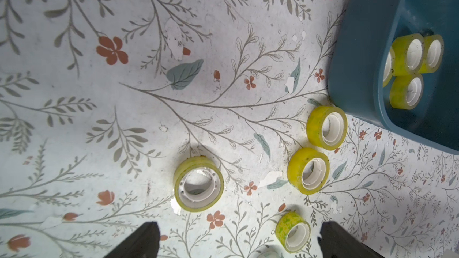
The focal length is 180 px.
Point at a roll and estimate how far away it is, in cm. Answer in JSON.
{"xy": [333, 125], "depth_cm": 22.4}
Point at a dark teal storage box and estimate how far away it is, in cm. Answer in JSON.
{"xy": [448, 3], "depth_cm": 22.1}
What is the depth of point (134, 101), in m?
0.139
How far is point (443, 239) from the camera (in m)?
0.457
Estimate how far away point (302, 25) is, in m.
0.187
